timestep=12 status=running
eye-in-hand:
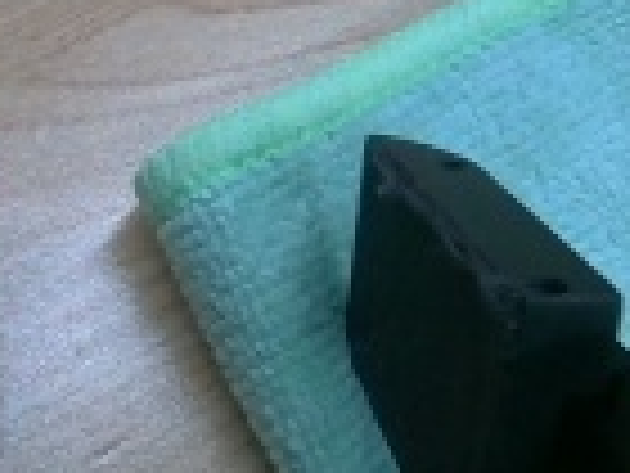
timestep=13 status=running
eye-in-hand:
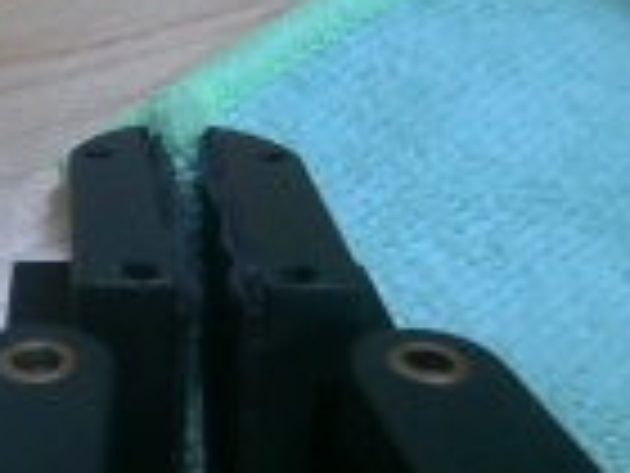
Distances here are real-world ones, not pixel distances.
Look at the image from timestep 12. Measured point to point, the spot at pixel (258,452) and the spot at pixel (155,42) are 57 mm apart.
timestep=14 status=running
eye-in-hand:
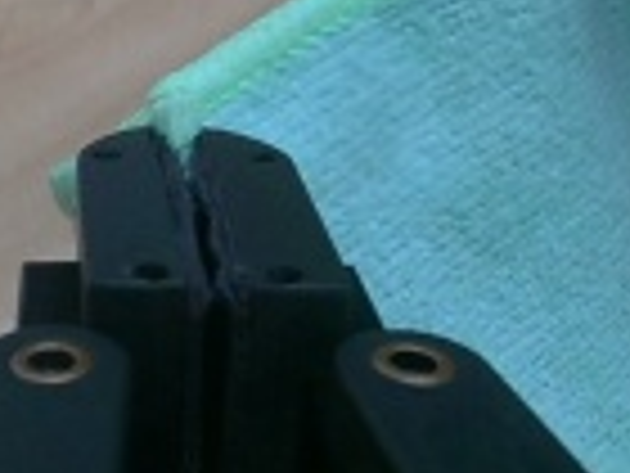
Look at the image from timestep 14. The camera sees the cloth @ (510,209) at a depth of 133 mm.
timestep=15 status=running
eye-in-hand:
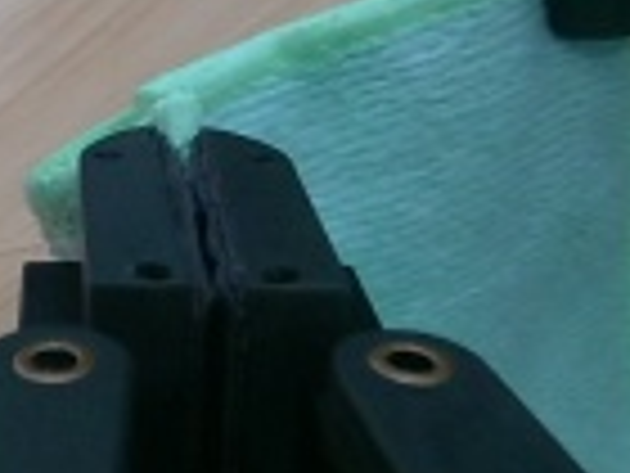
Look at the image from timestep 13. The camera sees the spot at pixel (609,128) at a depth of 132 mm.
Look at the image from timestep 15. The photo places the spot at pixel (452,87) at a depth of 134 mm.
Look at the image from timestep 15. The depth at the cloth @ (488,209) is 145 mm.
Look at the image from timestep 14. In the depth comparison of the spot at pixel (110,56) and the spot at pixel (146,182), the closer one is the spot at pixel (146,182).
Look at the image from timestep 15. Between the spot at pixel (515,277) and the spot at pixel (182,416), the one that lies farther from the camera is the spot at pixel (515,277).
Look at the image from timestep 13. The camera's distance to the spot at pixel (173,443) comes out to 82 mm.
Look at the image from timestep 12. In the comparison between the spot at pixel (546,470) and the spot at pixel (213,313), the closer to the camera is the spot at pixel (546,470).
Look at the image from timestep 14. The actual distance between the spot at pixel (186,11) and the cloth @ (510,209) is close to 137 mm.
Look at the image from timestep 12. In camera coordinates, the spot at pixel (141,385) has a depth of 111 mm.
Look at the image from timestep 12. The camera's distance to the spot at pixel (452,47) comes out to 131 mm.
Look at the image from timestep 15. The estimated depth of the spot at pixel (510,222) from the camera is 151 mm.
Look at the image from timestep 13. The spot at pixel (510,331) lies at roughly 110 mm from the camera.
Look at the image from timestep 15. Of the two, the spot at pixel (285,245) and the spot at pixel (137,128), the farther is the spot at pixel (137,128).
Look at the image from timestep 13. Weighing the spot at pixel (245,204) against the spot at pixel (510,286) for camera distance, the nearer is the spot at pixel (245,204).
